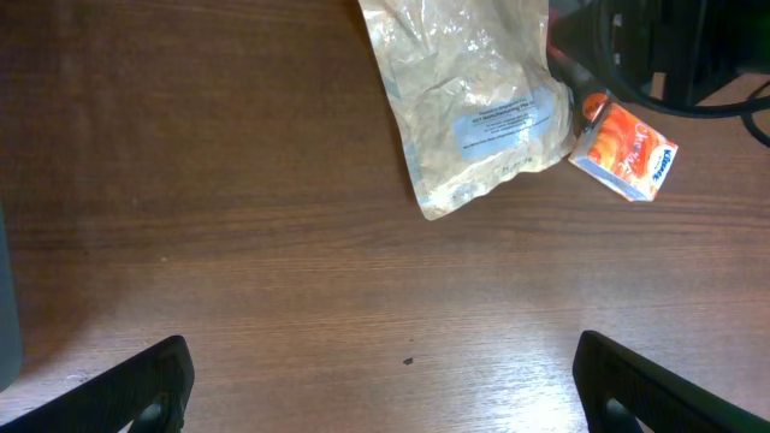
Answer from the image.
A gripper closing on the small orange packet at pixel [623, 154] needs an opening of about 2.2 inches.
